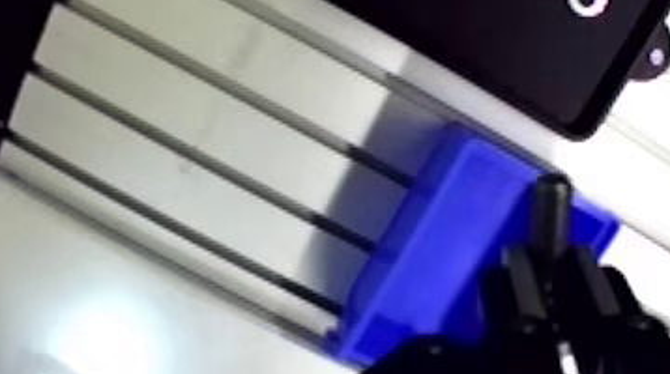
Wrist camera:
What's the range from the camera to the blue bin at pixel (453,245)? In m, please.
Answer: Maybe 0.456 m.
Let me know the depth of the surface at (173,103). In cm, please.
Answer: About 43.9 cm from the camera.
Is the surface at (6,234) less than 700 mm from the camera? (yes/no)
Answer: Yes.
